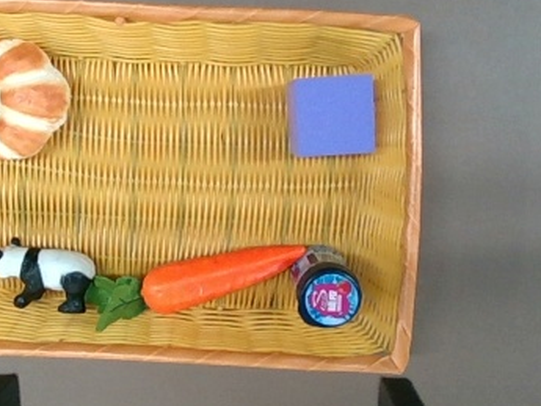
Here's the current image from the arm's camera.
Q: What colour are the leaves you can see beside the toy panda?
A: The leaves are green.
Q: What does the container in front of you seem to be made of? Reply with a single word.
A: Wicker
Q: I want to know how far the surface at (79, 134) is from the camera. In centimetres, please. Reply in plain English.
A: The z-distance from the camera to the surface at (79, 134) is 51.8 centimeters.
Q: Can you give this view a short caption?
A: Assorted items in a basket
